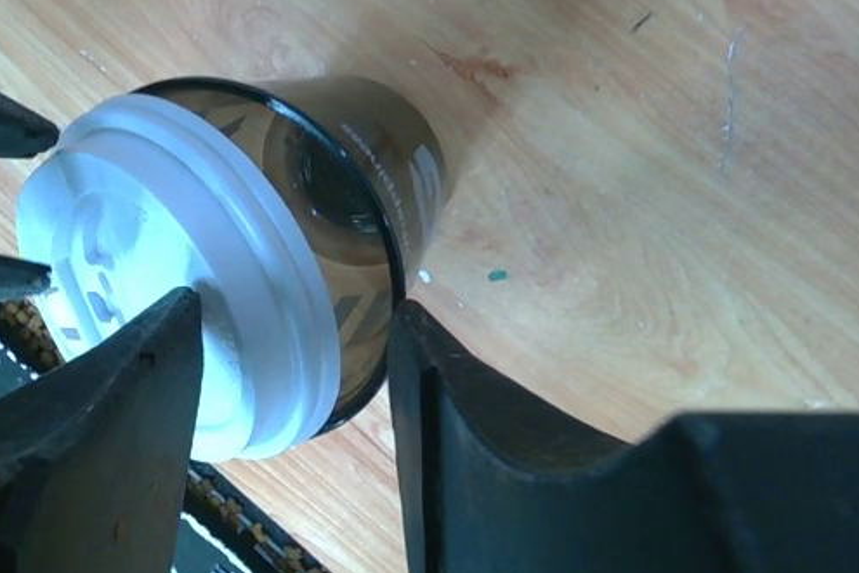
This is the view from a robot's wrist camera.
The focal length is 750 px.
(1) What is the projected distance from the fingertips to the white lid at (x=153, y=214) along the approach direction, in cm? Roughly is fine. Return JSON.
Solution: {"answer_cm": 1}
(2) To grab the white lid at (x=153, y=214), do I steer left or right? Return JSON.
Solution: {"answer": "left"}
